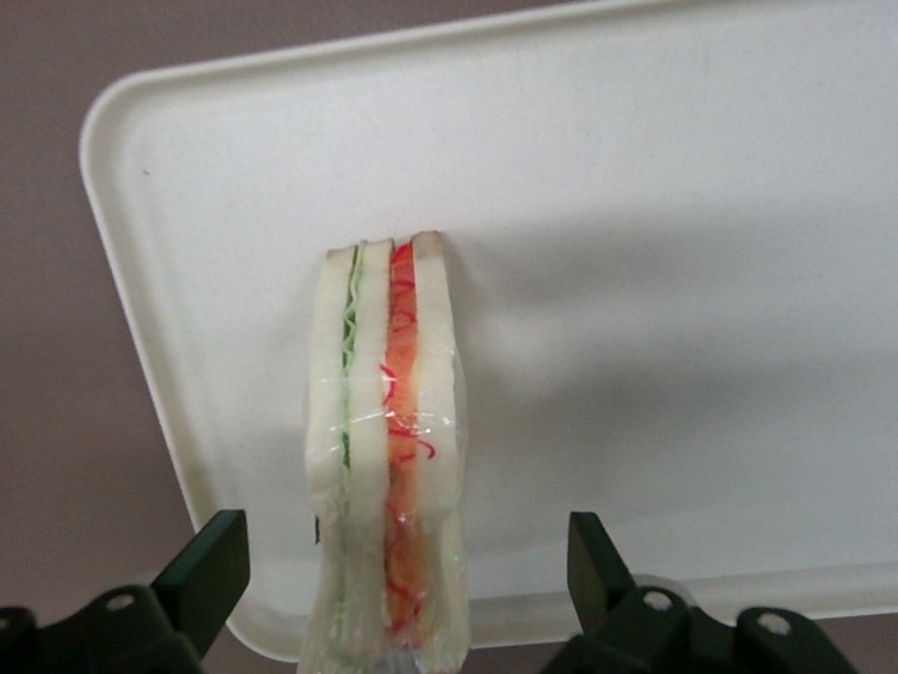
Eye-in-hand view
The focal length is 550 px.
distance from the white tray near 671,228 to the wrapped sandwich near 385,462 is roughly 14.1 centimetres
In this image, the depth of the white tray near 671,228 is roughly 21.1 centimetres.
